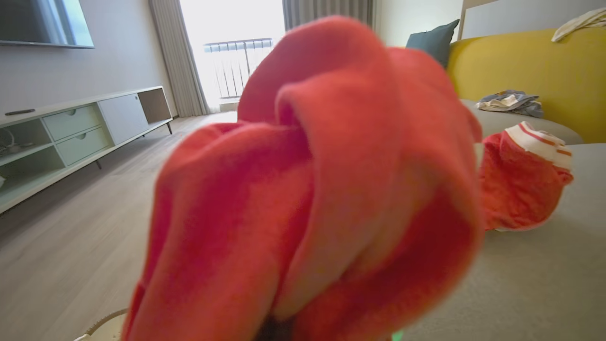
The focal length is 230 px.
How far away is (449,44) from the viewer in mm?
1347

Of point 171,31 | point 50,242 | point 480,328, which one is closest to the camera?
point 480,328

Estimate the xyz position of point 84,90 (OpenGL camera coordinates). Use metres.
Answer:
(-1.710, 0.631, -1.777)

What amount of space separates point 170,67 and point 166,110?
44.14 inches

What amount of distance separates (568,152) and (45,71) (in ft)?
7.91

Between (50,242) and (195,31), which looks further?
(195,31)

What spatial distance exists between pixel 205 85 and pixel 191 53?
408 mm

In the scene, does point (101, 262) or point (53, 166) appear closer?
point (101, 262)

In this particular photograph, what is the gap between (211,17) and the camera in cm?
304.4

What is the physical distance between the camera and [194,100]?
3254 millimetres

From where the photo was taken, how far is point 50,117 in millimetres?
1172

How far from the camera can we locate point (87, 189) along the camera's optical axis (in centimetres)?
140.7

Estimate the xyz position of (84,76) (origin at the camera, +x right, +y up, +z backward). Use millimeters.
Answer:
(-1725, 752, -1787)

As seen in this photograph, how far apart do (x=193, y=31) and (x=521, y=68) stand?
3418mm

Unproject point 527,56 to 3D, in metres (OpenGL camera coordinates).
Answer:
(0.898, 0.461, -0.901)

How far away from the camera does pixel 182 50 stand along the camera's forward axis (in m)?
3.00

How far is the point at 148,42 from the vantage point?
2693 mm

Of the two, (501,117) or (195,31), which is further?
(195,31)

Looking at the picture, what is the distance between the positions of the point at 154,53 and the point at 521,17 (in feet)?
11.15

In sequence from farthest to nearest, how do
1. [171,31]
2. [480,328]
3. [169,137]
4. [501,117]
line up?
1. [171,31]
2. [169,137]
3. [501,117]
4. [480,328]

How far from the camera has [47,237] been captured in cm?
99.5

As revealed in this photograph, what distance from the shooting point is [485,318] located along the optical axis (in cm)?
21.0

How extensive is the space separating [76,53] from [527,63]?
9.154 feet
